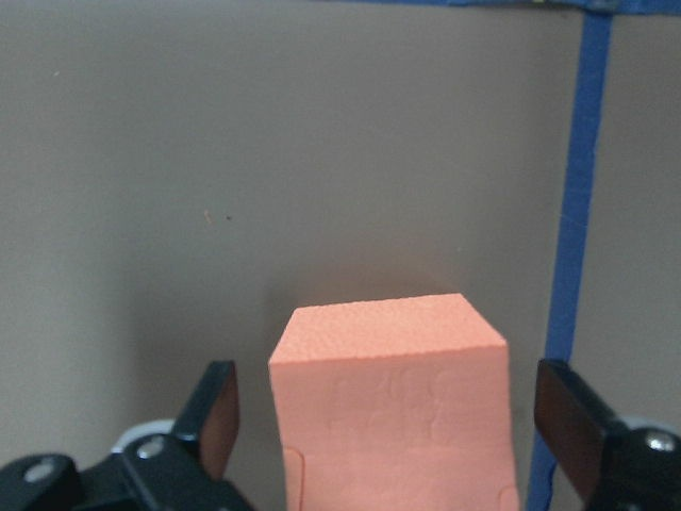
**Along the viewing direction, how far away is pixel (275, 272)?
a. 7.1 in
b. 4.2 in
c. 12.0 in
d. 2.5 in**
a

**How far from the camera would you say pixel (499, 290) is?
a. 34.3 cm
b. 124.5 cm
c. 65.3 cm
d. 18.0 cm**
d

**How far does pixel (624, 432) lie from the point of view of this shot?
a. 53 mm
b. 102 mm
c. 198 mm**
b

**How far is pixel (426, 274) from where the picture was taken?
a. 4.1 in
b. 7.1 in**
b

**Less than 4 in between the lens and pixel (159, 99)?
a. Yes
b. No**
b

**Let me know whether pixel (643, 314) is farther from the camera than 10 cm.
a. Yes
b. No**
a

